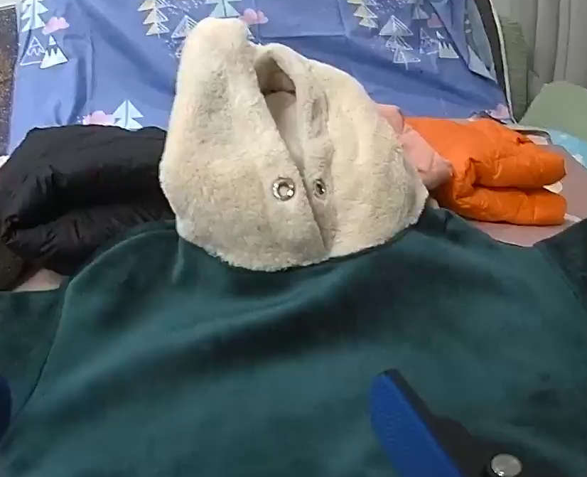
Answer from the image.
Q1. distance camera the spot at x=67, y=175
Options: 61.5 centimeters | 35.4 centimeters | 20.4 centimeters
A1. 35.4 centimeters

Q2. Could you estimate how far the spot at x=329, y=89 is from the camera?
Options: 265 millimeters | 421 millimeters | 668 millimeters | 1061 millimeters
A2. 421 millimeters

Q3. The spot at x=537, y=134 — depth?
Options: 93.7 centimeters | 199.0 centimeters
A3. 93.7 centimeters

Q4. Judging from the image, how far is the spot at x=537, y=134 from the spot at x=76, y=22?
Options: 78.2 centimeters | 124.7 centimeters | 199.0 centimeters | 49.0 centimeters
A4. 124.7 centimeters

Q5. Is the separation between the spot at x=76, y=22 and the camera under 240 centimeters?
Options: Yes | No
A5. Yes

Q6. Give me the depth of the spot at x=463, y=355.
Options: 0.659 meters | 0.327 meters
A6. 0.327 meters

